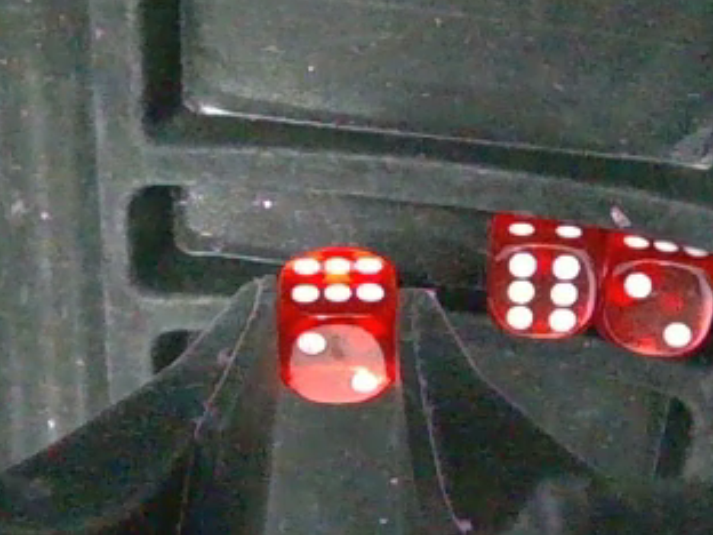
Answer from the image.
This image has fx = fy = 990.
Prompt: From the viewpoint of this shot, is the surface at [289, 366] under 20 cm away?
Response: yes

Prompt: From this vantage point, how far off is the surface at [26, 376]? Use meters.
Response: 0.205 m.

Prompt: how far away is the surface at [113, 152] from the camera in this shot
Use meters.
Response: It's about 0.162 m away.

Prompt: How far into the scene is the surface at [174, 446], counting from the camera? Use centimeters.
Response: That's 8.5 cm.

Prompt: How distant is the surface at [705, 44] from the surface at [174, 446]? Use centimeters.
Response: It comes to 11.1 cm.

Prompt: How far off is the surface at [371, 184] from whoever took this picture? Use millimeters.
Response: Depth: 164 mm.

